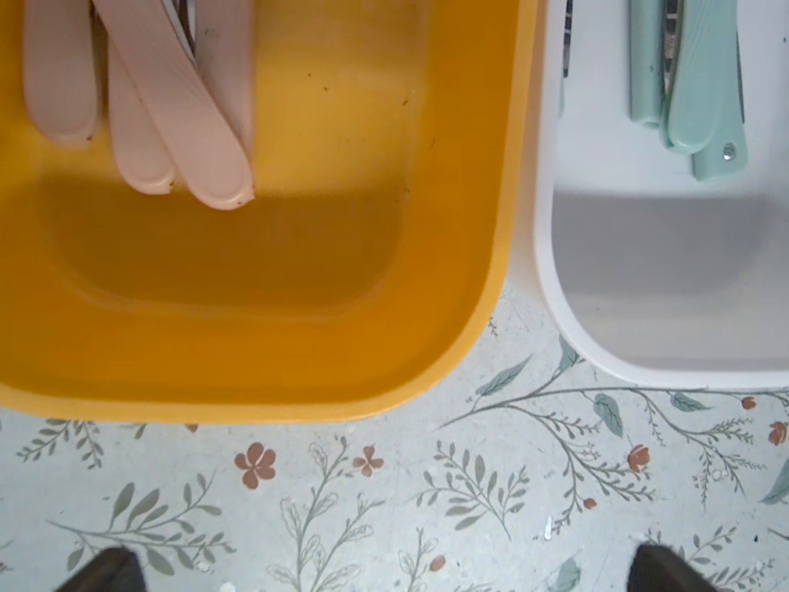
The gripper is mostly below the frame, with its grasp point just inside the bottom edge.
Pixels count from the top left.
Suppose you drive the end effector forward by 2 inches. Would you still come up short of the yellow bin at column 88, row 299? True or false? -> true
How far do I shift left or right to line up with the yellow bin at column 88, row 299, in inches? Answer in a sentence. -> The side offset from the fingertips to the yellow bin at column 88, row 299 works out to 4.3 inches to the left.
